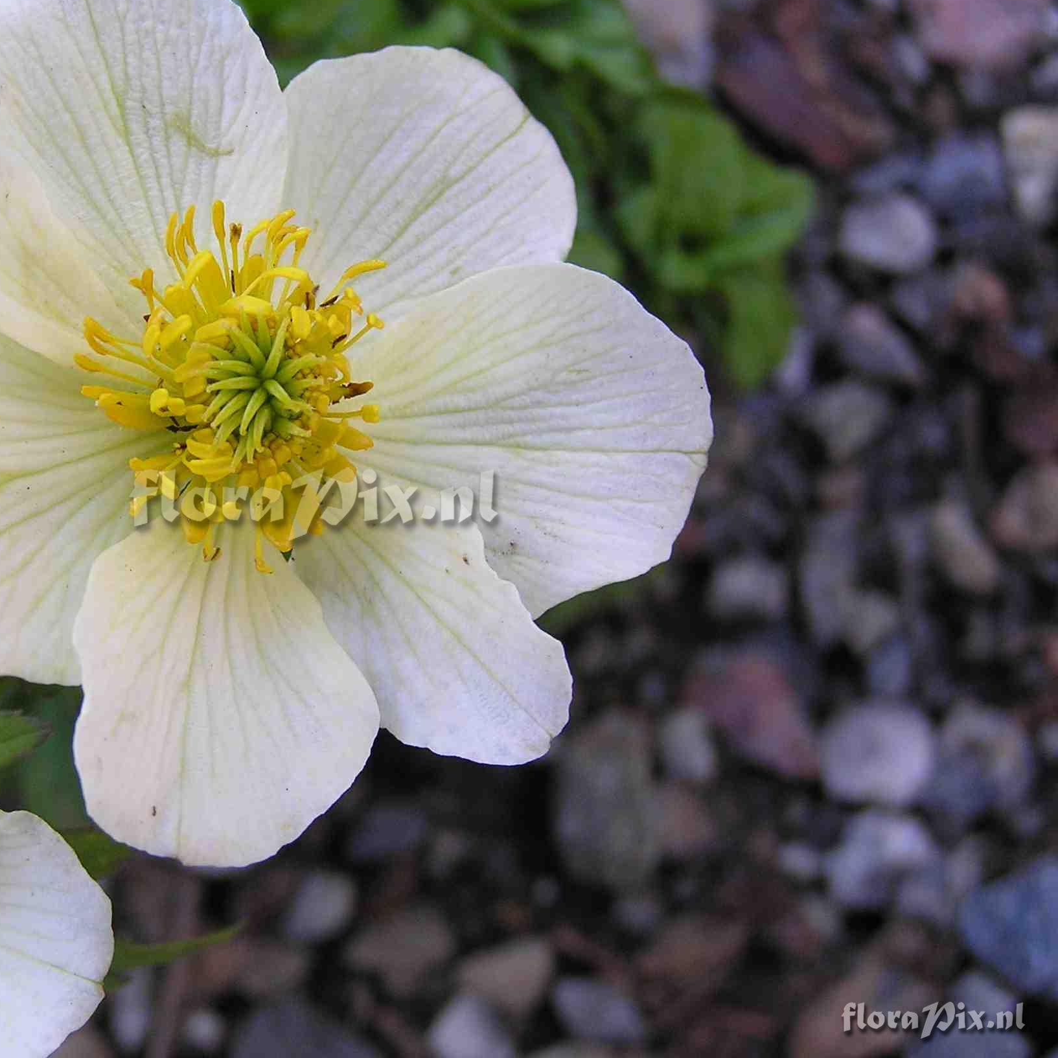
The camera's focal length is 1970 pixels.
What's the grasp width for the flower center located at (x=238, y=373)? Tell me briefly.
roughly 14 mm
